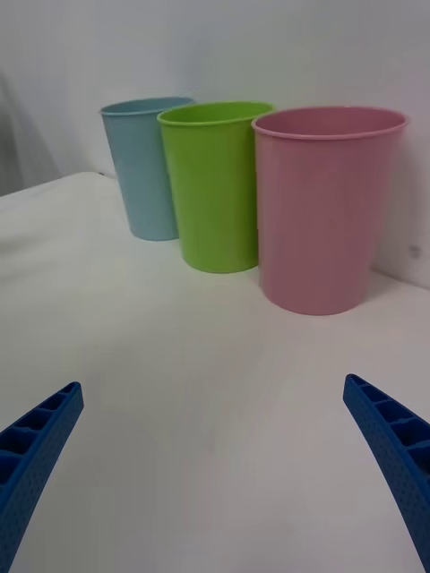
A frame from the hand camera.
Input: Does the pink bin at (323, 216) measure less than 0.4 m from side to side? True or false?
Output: True.
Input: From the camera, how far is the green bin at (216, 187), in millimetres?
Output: Approx. 471 mm.
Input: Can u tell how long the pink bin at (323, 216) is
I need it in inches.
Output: Approx. 10.4 in.
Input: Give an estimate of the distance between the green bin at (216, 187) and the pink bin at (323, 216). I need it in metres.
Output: Approx. 0.159 m.
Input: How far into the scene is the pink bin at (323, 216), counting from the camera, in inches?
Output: Approx. 14.8 in.
